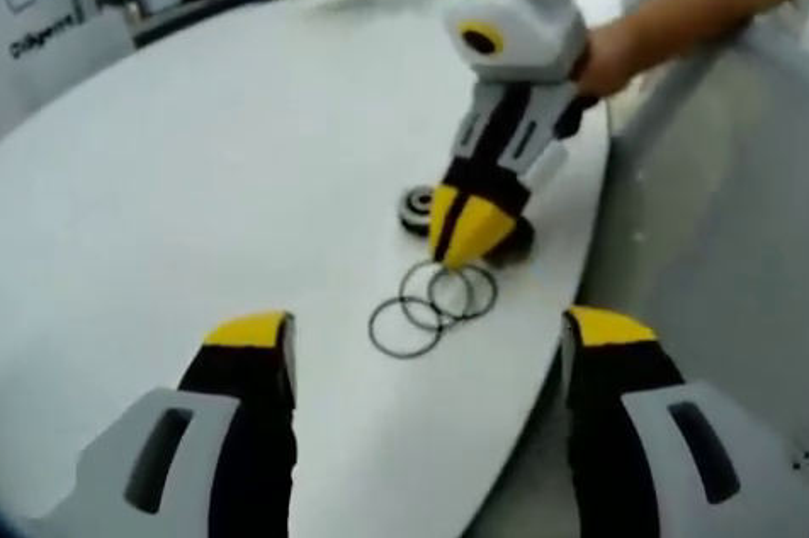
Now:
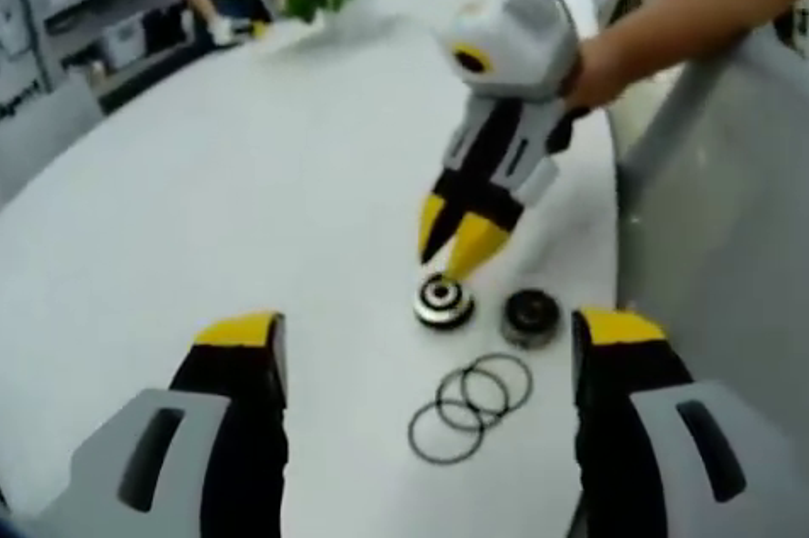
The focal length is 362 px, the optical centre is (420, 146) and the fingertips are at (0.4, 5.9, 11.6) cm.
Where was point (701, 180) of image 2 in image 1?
[693, 154]
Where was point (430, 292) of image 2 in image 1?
[416, 199]
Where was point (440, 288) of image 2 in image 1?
[425, 196]
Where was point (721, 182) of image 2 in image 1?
[712, 157]
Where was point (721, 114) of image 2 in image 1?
[718, 93]
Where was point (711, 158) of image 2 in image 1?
[705, 134]
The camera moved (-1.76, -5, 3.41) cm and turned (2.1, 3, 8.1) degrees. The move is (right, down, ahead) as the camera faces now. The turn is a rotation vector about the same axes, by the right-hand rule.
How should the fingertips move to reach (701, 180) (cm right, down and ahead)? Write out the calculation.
Same point in image 1: (693, 154)
Lens distortion: too large to triangulate
Estimated depth ≈ 21.8 cm
Right of the camera ≈ 21.7 cm
Down from the camera ≈ 2.6 cm
From the fingertips = (right, down, depth) − fingertips = (21.7, 2.6, 21.8) − (0.4, 5.9, 11.6) = (21.3, -3.3, 10.2) cm
Is that point where the fingertips would close? no
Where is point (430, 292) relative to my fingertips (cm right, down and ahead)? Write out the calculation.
Same point in image 1: (416, 199)
Lens distortion: too large to triangulate
Estimated depth ≈ 23.6 cm
Right of the camera ≈ 0.7 cm
Down from the camera ≈ 10.1 cm
From the fingertips = (right, down, depth) − fingertips = (0.7, 10.1, 23.6) − (0.4, 5.9, 11.6) = (0.3, 4.2, 12.0) cm
Is that point where the fingertips would close? no
